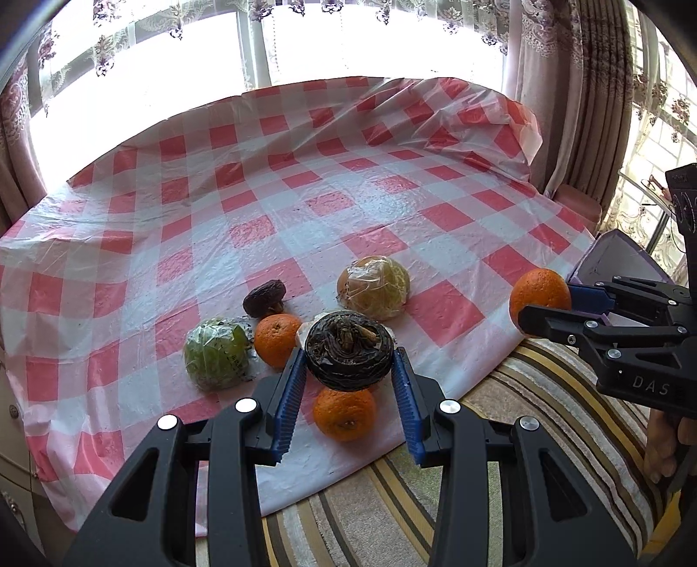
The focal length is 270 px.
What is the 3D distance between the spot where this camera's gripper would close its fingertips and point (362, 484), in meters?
0.084

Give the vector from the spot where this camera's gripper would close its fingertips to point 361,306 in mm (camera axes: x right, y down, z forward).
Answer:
(10, -22, 85)

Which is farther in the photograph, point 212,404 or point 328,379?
point 212,404

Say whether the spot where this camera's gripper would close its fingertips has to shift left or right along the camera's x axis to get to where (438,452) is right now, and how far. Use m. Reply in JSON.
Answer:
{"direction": "right", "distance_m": 0.025}

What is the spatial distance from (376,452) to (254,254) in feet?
0.787

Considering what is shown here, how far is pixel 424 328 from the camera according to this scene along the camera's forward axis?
0.215m

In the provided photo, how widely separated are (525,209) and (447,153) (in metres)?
0.225

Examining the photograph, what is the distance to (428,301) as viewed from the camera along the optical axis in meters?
0.234

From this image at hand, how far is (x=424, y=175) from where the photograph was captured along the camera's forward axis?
0.422 m

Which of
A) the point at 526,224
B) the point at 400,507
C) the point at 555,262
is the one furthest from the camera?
the point at 526,224

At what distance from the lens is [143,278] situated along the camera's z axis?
0.282 metres

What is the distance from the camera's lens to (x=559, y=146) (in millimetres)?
779

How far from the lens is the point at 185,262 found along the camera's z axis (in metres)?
0.296

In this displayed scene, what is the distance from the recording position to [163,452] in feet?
0.166

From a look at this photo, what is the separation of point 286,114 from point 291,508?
26.09 inches

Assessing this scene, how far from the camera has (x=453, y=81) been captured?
40.4cm

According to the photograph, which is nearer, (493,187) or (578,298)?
(578,298)

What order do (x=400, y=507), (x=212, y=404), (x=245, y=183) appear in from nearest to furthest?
(x=400, y=507) < (x=212, y=404) < (x=245, y=183)

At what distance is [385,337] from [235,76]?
0.787 metres

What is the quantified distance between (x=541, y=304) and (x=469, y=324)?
0.285 ft

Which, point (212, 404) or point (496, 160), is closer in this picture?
point (212, 404)

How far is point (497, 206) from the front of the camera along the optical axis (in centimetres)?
34.9

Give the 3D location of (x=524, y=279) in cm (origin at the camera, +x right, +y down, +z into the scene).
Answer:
(11.0, -0.7, 14.4)

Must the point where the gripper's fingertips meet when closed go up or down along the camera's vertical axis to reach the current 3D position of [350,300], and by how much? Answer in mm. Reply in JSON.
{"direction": "up", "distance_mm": 26}

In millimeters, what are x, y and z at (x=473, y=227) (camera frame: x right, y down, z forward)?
(157, -79, 310)

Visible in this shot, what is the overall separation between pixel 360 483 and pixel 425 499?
0.137 ft

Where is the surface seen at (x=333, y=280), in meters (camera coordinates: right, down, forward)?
(-0.016, -0.009, 0.258)
